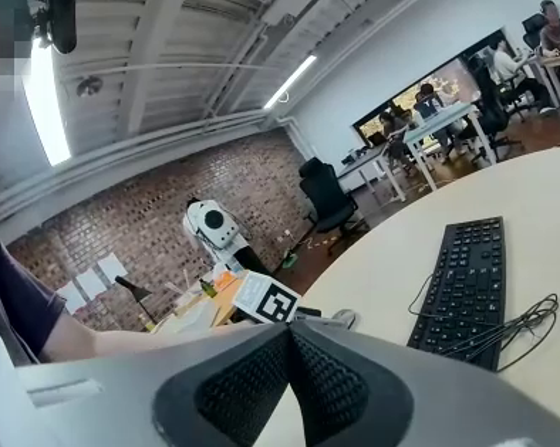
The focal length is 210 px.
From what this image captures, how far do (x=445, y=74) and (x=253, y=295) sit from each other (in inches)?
184.04

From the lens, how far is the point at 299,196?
14.607 feet

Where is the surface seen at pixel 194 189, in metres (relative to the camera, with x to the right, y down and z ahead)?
(-1.275, -0.499, 3.051)

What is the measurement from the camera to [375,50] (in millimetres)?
3076

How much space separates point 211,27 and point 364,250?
2688mm

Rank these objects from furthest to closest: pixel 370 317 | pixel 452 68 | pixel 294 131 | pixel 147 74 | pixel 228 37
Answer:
pixel 294 131 → pixel 452 68 → pixel 228 37 → pixel 147 74 → pixel 370 317

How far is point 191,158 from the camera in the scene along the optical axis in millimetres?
3185

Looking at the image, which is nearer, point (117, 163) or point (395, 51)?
point (117, 163)

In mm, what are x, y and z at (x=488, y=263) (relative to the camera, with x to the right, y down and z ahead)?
(339, 68, 261)

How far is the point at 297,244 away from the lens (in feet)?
13.028

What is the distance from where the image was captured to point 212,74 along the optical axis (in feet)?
8.376

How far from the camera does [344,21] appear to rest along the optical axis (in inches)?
111.91

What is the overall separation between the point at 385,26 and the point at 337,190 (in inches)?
131.55

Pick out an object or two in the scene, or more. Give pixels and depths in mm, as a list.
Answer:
- keyboard (465, 278): 274 mm

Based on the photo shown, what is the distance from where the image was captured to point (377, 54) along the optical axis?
311.2cm

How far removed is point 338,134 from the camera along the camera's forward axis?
437.1cm

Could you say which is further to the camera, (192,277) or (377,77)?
(377,77)

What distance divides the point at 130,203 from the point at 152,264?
82.1cm
